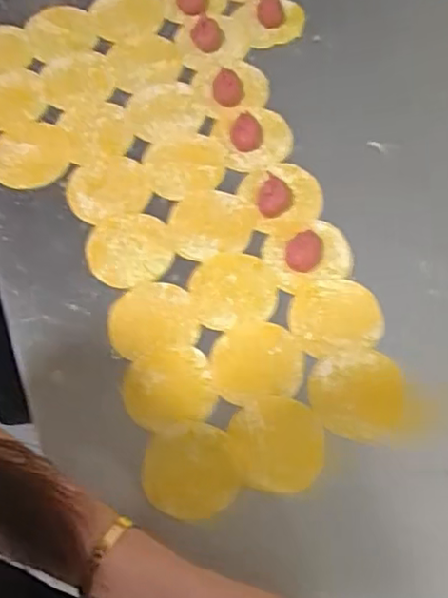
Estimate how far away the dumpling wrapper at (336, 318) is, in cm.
58.1
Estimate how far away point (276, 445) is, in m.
0.538
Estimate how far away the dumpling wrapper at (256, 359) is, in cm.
56.9
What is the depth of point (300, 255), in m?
0.596
